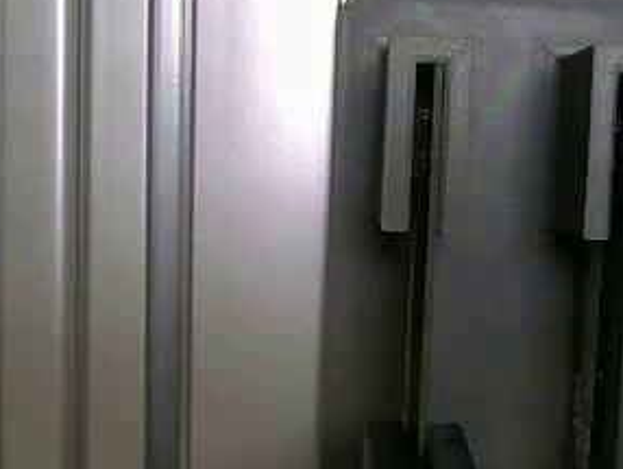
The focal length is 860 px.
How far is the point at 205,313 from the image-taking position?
18.2 cm

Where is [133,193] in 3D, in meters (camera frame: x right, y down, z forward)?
(-0.037, -0.009, 0.182)

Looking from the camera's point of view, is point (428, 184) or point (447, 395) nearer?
point (428, 184)

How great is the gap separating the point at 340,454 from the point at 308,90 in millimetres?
76

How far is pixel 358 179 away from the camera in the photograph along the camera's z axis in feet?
0.575

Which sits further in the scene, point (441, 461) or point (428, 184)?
point (428, 184)

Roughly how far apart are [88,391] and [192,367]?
0.076 ft

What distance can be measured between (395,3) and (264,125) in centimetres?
3.7

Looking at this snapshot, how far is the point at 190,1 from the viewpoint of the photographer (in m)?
0.180

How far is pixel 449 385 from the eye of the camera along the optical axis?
0.176 meters

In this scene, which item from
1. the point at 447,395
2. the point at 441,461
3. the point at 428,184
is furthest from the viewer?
the point at 447,395

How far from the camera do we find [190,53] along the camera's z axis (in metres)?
0.181

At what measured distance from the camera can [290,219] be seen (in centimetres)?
18.1

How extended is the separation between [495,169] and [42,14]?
10.0 centimetres

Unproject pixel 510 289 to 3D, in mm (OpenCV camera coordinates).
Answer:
(41, 11, 174)

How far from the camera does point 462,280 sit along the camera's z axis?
17.4 cm

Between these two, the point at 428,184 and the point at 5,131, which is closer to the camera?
the point at 428,184

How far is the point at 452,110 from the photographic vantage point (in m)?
0.151

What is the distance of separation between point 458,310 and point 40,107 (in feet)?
0.319

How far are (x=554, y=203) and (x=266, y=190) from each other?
0.194 ft

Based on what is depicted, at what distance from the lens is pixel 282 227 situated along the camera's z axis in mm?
181

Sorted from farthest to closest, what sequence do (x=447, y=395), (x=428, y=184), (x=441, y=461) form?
(x=447, y=395) → (x=428, y=184) → (x=441, y=461)

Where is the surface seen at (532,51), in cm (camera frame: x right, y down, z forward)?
(4.5, -3.7, 17.1)
